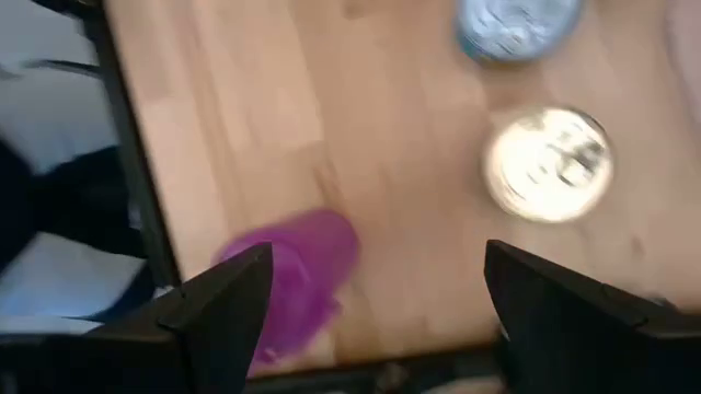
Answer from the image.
Which is the shorter reach from the fingertips, the pale can at x=548, y=164 or the silver can at x=515, y=22?
A) the silver can
B) the pale can
B)
Across and up/down, how far is the purple bottle from where the TCP is pointing?
A) right by 4 cm, down by 5 cm
B) left by 4 cm, down by 5 cm
C) right by 4 cm, up by 5 cm
D) left by 4 cm, up by 5 cm
B)
How far in the gripper's pointing direction does the purple bottle lie beyond the fingertips?
A) 7 cm
B) 1 cm
C) 3 cm
D) 2 cm
A)
